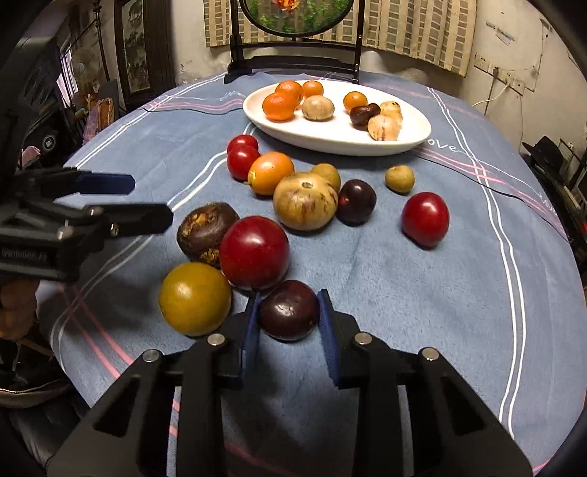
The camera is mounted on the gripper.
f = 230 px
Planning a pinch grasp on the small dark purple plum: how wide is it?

roughly 3.1 cm

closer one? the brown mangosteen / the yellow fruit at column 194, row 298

the yellow fruit

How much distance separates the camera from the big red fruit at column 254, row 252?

roughly 10.9 cm

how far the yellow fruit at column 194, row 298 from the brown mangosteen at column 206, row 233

roughly 4.9 cm

